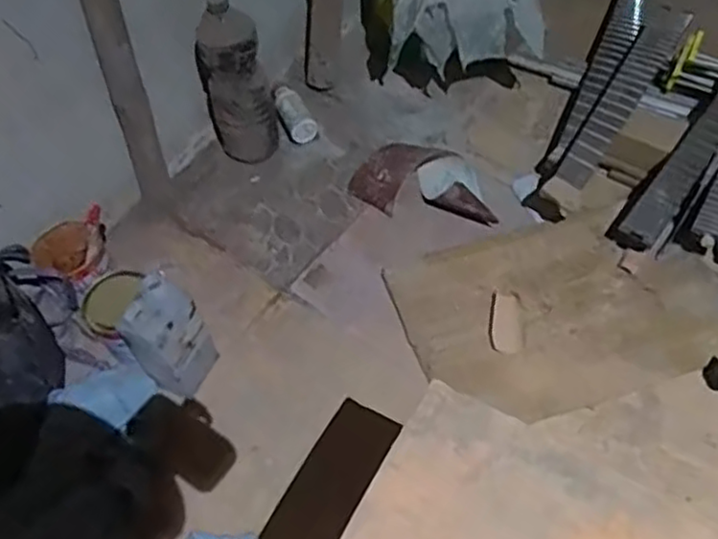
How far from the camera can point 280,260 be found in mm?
1161

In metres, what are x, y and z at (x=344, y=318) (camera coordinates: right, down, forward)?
(-0.022, 0.077, 1.085)

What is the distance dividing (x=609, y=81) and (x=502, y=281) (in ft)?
1.457

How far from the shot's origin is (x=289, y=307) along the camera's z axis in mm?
1110

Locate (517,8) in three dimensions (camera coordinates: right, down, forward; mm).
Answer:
(264, -435, 1167)

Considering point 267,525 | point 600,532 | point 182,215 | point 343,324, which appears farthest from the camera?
point 182,215

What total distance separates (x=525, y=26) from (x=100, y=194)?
2.550 ft

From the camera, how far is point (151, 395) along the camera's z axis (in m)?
0.992

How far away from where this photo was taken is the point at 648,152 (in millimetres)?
1167

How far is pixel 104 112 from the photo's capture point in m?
1.101

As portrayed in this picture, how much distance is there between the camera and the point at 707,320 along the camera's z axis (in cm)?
103.0

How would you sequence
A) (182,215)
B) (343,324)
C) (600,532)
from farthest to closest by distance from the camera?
1. (182,215)
2. (343,324)
3. (600,532)

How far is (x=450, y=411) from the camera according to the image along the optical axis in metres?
0.562

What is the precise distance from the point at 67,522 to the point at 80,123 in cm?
58.5

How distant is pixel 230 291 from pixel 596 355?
0.574 meters

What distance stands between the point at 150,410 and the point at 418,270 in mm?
455

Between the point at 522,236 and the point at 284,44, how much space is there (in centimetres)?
57.4

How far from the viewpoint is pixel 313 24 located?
4.328 ft

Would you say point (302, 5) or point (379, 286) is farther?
point (302, 5)

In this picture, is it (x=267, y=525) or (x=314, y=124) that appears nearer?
(x=267, y=525)

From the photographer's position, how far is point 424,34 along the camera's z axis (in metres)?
1.172

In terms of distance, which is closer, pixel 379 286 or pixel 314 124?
pixel 379 286

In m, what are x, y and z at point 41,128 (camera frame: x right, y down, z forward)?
(-0.474, -0.210, 1.045)
